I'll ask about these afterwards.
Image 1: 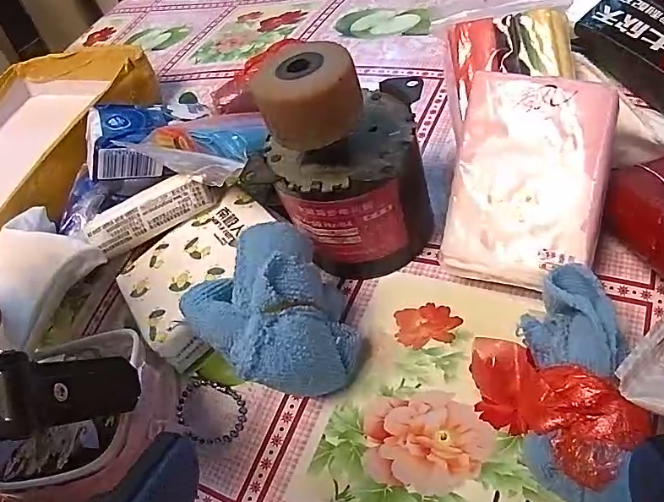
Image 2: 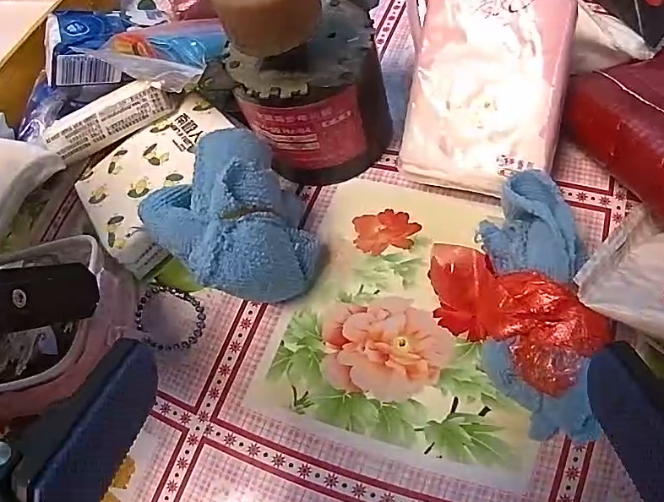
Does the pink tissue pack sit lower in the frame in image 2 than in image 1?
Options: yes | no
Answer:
no
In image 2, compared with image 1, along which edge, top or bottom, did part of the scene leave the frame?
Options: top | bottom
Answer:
top
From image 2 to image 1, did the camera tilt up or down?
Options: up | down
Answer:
up
